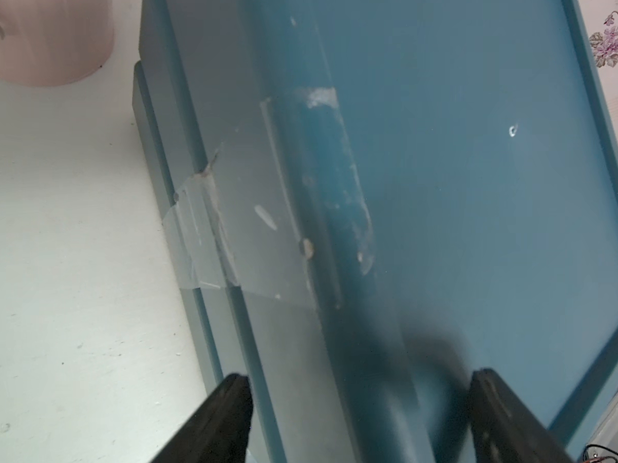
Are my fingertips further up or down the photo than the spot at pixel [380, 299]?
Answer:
down
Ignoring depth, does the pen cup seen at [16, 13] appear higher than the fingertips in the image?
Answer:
yes
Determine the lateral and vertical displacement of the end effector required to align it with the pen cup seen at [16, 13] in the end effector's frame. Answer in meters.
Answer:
left by 0.164 meters; up by 0.085 meters
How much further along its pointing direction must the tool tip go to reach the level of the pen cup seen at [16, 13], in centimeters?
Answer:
~12.0 centimeters
